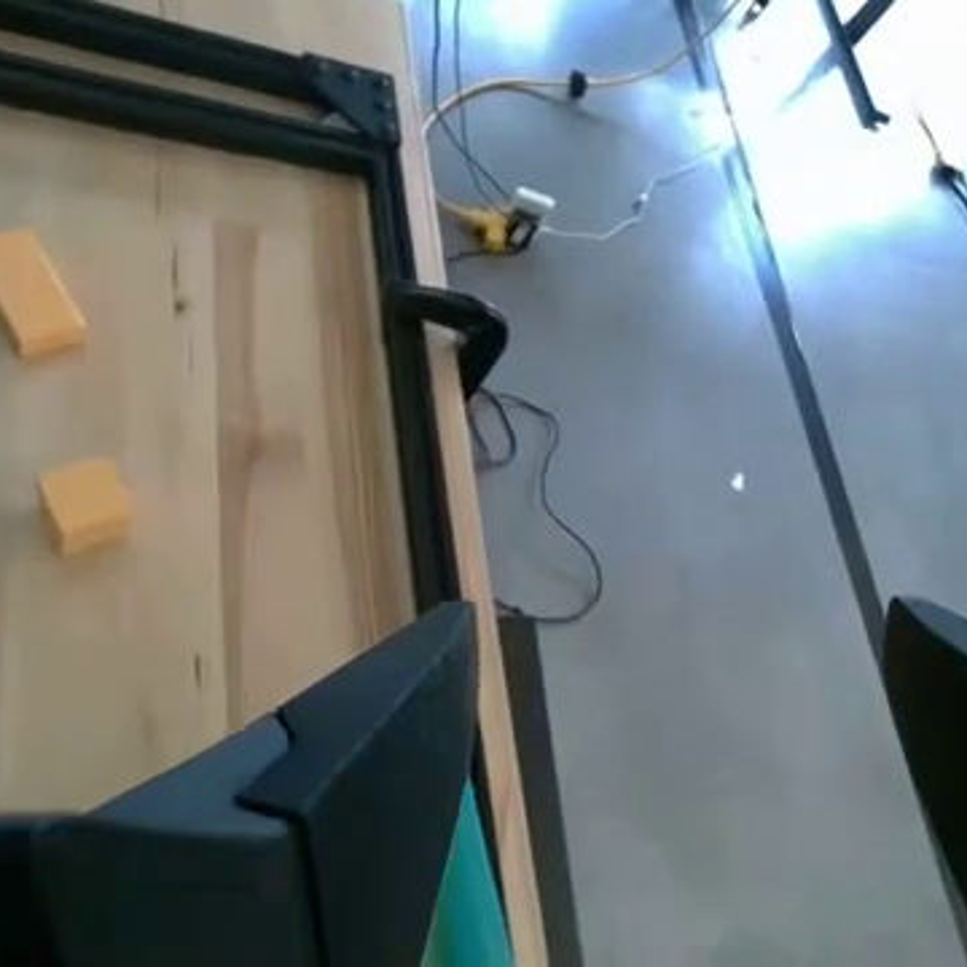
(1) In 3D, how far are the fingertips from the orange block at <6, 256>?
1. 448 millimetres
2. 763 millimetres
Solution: 1. 448 millimetres
